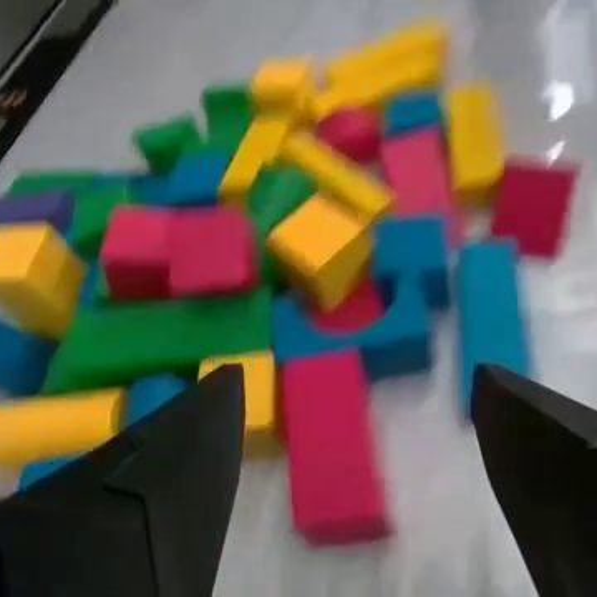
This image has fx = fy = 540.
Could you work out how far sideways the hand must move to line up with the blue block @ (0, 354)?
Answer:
15.0 centimetres to the left
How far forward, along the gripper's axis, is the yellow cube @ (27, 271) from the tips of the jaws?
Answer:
about 11.9 centimetres
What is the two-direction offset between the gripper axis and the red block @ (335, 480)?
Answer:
0.1 centimetres to the left, 6.2 centimetres down
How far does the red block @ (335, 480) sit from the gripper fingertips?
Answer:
about 7.9 centimetres
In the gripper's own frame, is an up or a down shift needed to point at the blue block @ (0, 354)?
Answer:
down
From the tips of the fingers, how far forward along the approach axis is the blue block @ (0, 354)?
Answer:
about 12.4 centimetres
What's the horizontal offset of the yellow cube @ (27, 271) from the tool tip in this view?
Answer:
12.7 centimetres to the left
